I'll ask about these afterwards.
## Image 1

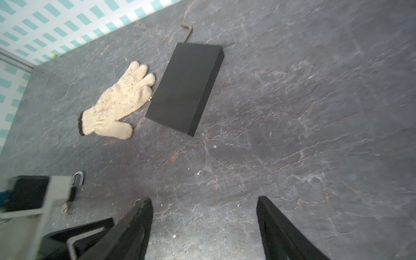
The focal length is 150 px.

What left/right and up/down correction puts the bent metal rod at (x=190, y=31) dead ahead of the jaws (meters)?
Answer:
0.028 to the left, then 0.114 up
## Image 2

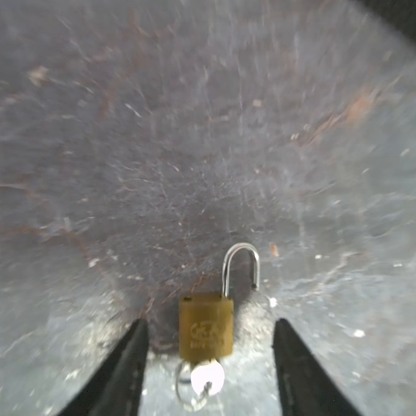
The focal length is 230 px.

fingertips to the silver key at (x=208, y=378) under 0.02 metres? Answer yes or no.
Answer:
no
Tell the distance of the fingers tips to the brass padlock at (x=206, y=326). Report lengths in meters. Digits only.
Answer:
0.006
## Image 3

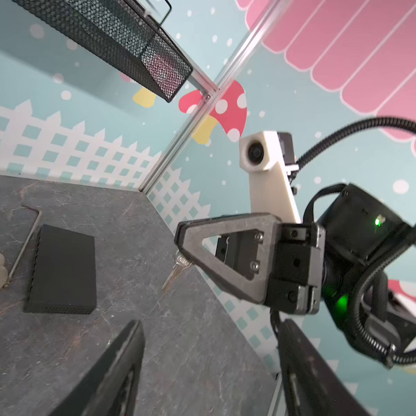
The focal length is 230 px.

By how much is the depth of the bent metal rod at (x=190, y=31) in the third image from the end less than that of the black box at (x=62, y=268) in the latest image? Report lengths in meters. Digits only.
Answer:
0.086
